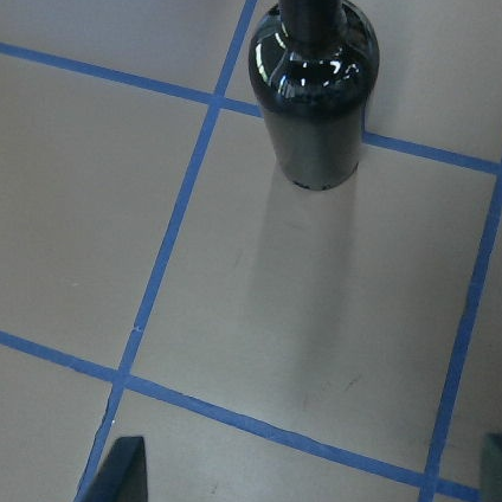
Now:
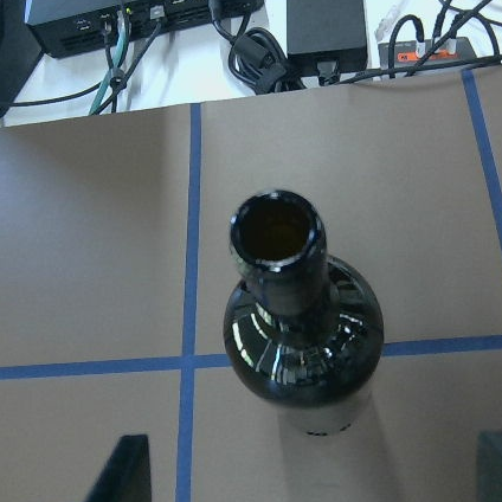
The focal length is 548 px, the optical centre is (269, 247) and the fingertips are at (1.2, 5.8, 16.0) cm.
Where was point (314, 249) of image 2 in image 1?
out of view
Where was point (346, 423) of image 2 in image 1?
[327, 181]
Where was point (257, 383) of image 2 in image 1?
[266, 96]
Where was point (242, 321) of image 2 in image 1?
[265, 40]
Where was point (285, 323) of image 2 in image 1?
[298, 24]
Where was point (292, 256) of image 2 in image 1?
out of view
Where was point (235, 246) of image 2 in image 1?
out of view
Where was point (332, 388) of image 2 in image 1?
[319, 110]
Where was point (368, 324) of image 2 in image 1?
[362, 75]
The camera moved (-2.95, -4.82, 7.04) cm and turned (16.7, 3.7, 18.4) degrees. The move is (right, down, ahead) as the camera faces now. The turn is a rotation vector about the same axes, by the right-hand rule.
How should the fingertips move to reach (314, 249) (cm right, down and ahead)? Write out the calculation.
Same point in image 1: out of view, so can't triangulate
Estimated depth ≈ 15.3 cm
Right of the camera = (x - centre x) * depth / focal length = (314 - 269) * 15.3 / 548 = 1.3 cm
Down from the camera = (y - centre y) * depth / focal length = (249 - 247) * 15.3 / 548 = 0.1 cm
Offset = (right, down, depth) - fingertips = (1.3, 0.1, 15.3) - (1.2, 5.8, 16.0) = (0.1, -5.7, -0.7) cm
If I closed now, would that point be between the fingertips? no
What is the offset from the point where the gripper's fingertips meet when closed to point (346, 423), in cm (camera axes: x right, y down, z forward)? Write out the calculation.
Same point in image 1: (327, 181)
Lens distortion: small
Without the rotation = (327, 181) rotated by (-16.7, -3.7, -18.4) degrees = (294, 330)
Disparity in y = 330 - 423 = -93 px
Pixels from centre = 330 - 247 = 83 px
Depth = (focal length * move down - pixels from centre * move ahead) / disparity = (548 * (-4.82) - 83 * 7.04) / (-93) = (-2641.36 - 584.32) / (-93) = -3225.68 / (-93) = 34.7 cm
Right of the camera = (x - centre x) * depth / focal length = (346 - 269) * 34.7 / 548 = 4.9 cm
Down from the camera = (y - centre y) * depth / focal length = (423 - 247) * 34.7 / 548 = 11.1 cm
Offset = (right, down, depth) - fingertips = (4.9, 11.1, 34.7) - (1.2, 5.8, 16.0) = (3.7, 5.3, 18.7) cm
If I closed now, would that point be between the fingertips? no
